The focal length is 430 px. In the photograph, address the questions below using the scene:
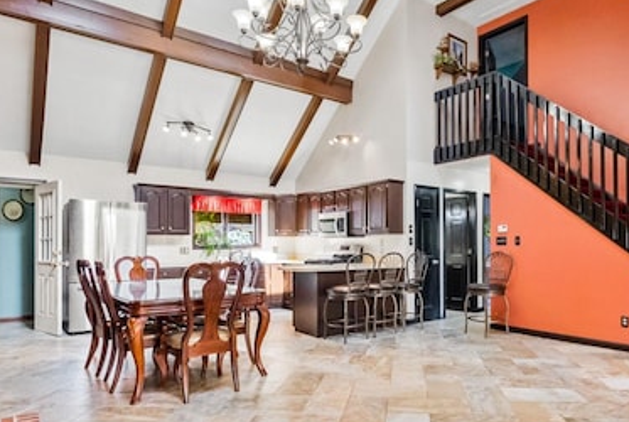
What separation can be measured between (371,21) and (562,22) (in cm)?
282

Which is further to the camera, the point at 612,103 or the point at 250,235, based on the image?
the point at 250,235

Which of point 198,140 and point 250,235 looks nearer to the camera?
point 198,140

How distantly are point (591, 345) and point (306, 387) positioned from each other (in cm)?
329

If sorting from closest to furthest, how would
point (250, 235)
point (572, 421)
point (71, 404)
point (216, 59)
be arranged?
1. point (572, 421)
2. point (71, 404)
3. point (216, 59)
4. point (250, 235)

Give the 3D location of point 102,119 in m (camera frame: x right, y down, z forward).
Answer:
(-2.97, -1.29, 6.84)

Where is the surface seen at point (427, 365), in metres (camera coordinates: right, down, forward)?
(1.12, 1.51, 4.02)

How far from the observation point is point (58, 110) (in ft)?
21.5

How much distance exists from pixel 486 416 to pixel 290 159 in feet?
21.5

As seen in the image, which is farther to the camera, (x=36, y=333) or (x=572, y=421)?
(x=36, y=333)

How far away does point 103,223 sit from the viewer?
266 inches

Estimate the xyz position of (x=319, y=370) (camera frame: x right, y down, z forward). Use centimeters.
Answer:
(7, 150, 400)

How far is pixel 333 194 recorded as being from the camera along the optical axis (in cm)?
795

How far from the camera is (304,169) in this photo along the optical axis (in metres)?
9.01

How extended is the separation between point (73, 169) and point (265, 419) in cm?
584

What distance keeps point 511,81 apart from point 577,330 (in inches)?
133

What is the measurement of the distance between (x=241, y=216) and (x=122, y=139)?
2.65 m

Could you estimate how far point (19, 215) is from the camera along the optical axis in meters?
8.08

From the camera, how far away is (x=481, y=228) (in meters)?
7.41

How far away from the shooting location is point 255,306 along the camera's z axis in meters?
3.93

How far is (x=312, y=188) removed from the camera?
28.6 feet

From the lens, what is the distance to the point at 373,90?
7279mm

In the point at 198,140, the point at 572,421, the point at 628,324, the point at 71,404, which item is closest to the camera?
the point at 572,421
